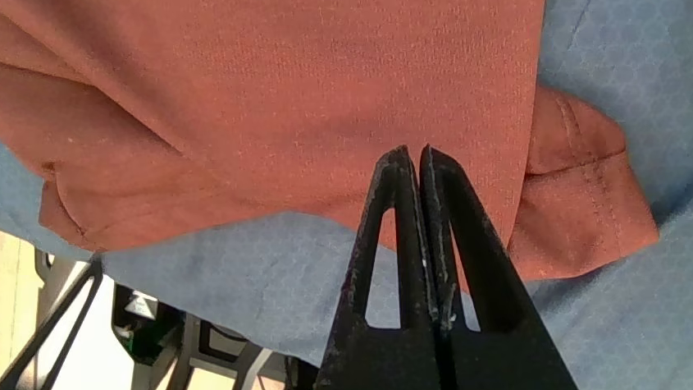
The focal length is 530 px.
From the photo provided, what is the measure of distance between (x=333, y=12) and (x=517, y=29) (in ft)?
0.194

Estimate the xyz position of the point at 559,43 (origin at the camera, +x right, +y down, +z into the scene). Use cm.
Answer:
(8.1, -5.7, 19.3)

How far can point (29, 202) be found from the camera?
0.276 metres

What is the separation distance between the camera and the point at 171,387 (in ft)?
2.720

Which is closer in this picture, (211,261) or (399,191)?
(399,191)

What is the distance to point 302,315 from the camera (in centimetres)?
29.1

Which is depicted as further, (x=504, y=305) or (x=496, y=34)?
(x=496, y=34)

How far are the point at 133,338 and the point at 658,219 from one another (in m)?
0.788

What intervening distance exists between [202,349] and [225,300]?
542 mm

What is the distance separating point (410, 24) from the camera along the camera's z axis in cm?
16.5

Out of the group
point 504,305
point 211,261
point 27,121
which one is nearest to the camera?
point 504,305

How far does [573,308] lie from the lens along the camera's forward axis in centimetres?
24.4

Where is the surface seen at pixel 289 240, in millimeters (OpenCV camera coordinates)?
(-27, 22, 259)

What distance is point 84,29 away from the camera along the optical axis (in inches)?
7.06

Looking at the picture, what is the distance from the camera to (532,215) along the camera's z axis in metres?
0.205

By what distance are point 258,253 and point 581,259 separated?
15.0 centimetres

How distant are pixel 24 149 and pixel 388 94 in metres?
0.149

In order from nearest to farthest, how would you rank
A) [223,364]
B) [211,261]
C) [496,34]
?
[496,34] → [211,261] → [223,364]

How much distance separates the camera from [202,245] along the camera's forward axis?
0.892 ft

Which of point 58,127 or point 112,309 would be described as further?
point 112,309

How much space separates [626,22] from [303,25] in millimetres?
118

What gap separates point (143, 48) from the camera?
177 mm

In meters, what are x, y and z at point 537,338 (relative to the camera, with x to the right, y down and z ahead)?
(0.029, 0.022, 0.080)
